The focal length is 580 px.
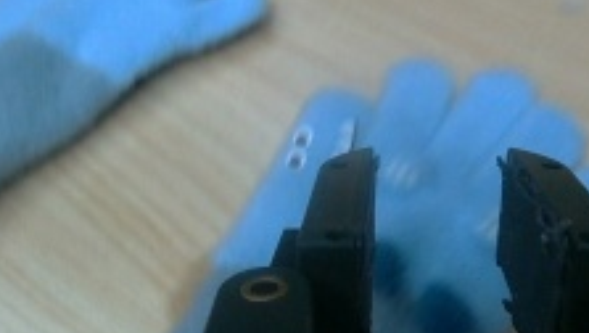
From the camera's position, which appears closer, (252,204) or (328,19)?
(252,204)

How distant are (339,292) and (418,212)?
0.271 feet

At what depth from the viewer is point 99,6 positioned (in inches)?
7.64

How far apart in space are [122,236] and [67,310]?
23mm

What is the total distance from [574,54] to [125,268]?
0.147 metres

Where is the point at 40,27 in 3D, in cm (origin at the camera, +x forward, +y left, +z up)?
(19.3, 7.8, 4.3)

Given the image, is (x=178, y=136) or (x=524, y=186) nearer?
(x=524, y=186)

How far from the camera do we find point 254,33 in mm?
195

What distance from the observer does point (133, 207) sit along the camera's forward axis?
17.0cm

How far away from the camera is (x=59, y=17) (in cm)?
19.5

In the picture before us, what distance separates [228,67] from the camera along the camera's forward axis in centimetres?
19.0

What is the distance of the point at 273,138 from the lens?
174 mm

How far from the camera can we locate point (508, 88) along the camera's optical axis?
167 mm

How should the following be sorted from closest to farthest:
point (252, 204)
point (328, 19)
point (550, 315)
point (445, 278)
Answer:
point (550, 315) < point (445, 278) < point (252, 204) < point (328, 19)

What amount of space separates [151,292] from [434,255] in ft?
0.244

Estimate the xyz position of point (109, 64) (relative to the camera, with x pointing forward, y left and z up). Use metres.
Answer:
(0.180, 0.054, 0.030)

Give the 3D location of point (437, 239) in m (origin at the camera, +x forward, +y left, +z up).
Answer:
(0.147, -0.038, -0.019)

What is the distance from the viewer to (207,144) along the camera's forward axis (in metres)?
0.176

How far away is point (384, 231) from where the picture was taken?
0.496 ft

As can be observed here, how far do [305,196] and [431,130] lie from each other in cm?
4.2

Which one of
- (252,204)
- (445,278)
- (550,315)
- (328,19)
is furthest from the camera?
(328,19)

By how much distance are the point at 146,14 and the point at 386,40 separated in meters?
0.076

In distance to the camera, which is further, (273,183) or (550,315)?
(273,183)
